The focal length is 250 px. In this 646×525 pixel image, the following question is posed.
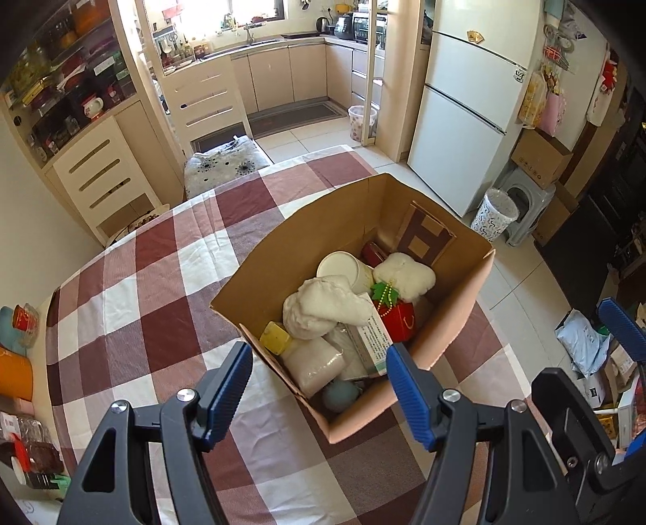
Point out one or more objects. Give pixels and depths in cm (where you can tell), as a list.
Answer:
- printed carton (374, 339): 25.4 cm
- floor (538, 326)
- orange cup (14, 378)
- red strawberry-shaped box (398, 319): 27.8 cm
- patterned bin (499, 216): 104.4 cm
- brown cardboard box (283, 250): 24.2 cm

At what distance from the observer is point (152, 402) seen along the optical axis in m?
0.29

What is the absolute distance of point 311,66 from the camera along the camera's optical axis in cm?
177.8

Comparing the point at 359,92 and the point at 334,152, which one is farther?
the point at 359,92

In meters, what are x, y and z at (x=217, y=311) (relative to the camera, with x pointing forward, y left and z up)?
(0.189, 0.082, -0.027)

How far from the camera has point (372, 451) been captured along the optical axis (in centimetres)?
26.2

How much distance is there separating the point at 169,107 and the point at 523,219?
2060mm

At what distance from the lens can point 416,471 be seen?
0.24 metres

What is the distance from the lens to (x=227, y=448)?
26.5cm

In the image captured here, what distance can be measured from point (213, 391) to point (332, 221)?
0.23m

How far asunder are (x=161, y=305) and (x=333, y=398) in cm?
32.1

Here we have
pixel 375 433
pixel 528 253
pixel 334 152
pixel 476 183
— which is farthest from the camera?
pixel 528 253

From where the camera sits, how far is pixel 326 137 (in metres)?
1.82

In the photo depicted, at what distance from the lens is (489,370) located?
297 mm

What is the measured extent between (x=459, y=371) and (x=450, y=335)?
0.624 feet

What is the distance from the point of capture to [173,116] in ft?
2.88

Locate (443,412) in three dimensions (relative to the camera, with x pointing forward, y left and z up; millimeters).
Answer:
(70, -44, -47)

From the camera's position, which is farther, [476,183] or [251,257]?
[476,183]
